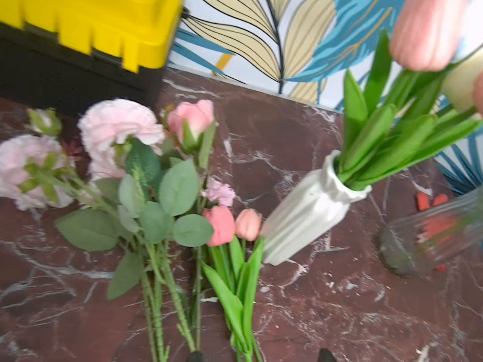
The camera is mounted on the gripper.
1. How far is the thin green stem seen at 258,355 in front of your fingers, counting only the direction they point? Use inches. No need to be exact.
The thin green stem seen at 258,355: 6 in.
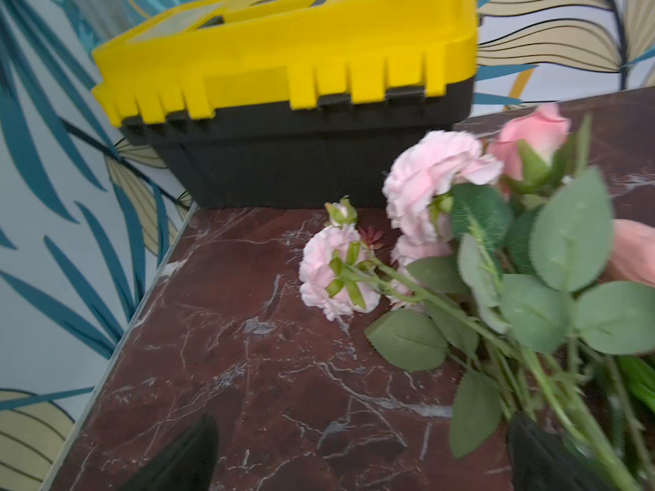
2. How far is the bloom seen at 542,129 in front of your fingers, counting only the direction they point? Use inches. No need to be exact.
The bloom seen at 542,129: 7 in.
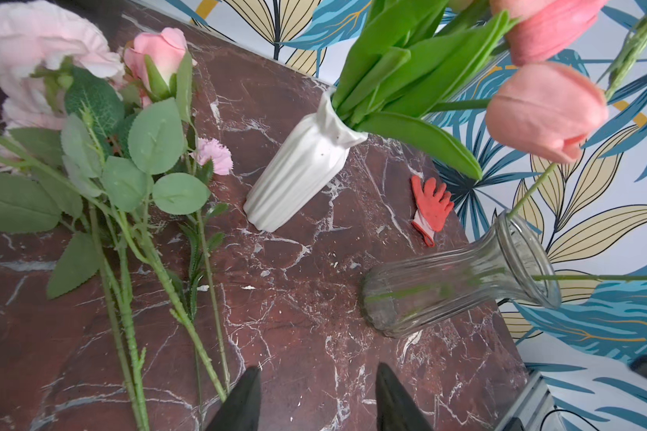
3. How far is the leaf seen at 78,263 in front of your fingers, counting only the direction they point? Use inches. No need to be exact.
The leaf seen at 78,263: 5 in.
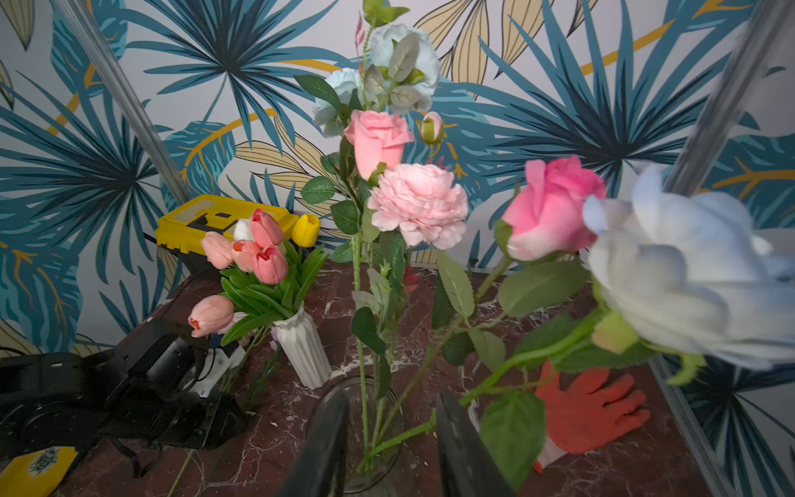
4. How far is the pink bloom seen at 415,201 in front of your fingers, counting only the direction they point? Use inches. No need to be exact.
The pink bloom seen at 415,201: 5 in.
